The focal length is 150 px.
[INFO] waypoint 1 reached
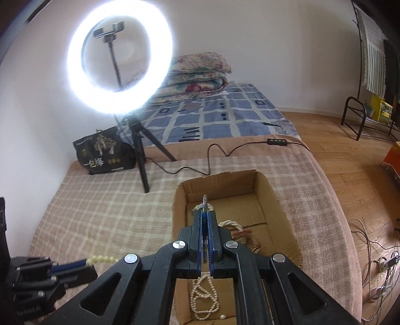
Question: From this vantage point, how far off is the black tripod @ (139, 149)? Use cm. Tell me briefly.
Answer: Somewhere near 36 cm.

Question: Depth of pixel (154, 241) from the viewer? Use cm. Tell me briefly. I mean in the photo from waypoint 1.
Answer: Depth: 28 cm.

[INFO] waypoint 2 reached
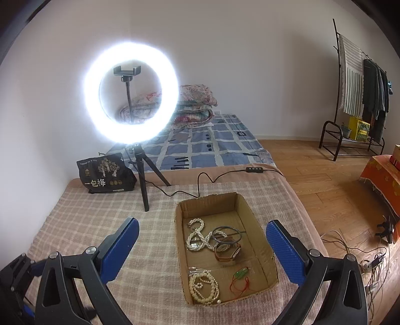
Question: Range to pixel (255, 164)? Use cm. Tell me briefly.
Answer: Somewhere near 63 cm.

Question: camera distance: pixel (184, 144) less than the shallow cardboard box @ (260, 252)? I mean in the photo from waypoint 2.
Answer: no

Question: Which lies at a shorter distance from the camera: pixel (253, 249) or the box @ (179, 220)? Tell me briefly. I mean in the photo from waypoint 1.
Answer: Should be pixel (253, 249).

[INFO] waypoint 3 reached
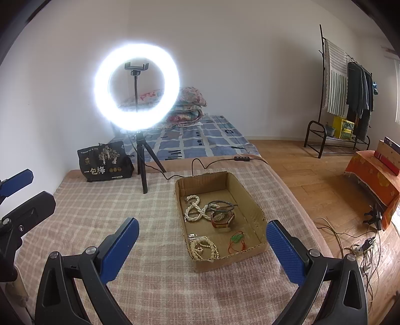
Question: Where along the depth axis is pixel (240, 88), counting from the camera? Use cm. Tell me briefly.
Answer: The camera is 149 cm from pixel (240, 88).

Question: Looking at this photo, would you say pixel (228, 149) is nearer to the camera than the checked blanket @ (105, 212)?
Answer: no

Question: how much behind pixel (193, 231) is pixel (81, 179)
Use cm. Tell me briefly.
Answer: Something like 21 cm.

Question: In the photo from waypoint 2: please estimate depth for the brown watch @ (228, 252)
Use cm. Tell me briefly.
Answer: 32 cm from the camera.

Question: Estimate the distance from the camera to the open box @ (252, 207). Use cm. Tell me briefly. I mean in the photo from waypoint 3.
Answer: Roughly 35 cm from the viewpoint.

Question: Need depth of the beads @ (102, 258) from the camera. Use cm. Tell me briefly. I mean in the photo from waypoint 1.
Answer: That's 25 cm.

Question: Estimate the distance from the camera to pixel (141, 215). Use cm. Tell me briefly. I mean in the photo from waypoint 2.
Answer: Maybe 43 cm.

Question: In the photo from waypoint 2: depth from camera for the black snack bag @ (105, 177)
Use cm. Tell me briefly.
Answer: It's about 50 cm away.

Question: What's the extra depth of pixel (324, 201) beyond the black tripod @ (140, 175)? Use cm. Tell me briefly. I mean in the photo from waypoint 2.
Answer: It's 37 cm deeper.

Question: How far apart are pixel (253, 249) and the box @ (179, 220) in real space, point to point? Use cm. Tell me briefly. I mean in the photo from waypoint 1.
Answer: Approximately 14 cm.

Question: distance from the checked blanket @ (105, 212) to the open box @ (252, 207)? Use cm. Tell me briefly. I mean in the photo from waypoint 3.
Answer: I get 43 cm.

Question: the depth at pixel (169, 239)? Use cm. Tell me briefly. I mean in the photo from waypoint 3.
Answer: Close to 34 cm.

